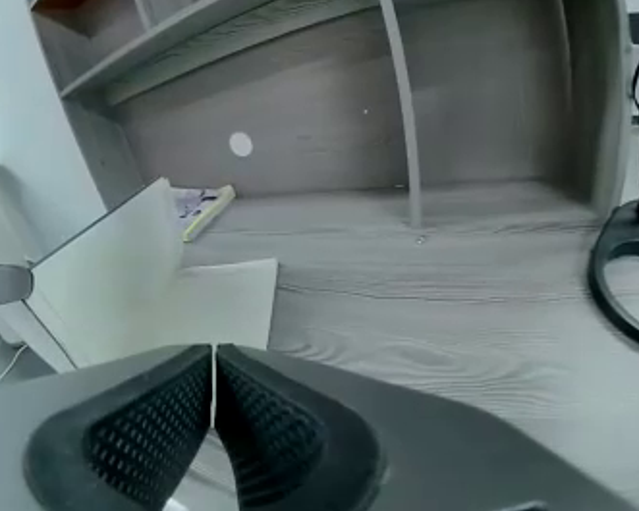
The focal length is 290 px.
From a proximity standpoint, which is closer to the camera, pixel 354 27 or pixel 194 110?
pixel 354 27

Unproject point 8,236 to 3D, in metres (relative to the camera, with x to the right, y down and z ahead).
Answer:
(-1.262, -0.021, 0.764)

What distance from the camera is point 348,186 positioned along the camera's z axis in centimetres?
52.7

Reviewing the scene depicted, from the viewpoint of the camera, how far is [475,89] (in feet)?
1.283

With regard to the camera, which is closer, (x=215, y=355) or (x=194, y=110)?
(x=215, y=355)

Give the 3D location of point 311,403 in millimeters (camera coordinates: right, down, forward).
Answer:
(0, 37, 73)

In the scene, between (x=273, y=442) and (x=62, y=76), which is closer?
(x=273, y=442)

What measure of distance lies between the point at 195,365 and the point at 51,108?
1.076 meters

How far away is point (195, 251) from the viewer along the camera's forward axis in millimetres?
431

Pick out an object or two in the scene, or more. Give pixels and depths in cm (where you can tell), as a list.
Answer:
- flat page [224,301]: 32.3 cm
- raised cover [95,274]

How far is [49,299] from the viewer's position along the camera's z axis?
0.504ft

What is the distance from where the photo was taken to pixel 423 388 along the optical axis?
221mm

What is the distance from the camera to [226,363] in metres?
0.094

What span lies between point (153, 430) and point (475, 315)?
0.884 ft

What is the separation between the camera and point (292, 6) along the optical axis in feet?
1.113

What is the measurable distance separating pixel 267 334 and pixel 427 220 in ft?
0.849

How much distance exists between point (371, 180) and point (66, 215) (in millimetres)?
1181

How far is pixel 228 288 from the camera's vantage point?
1.123ft
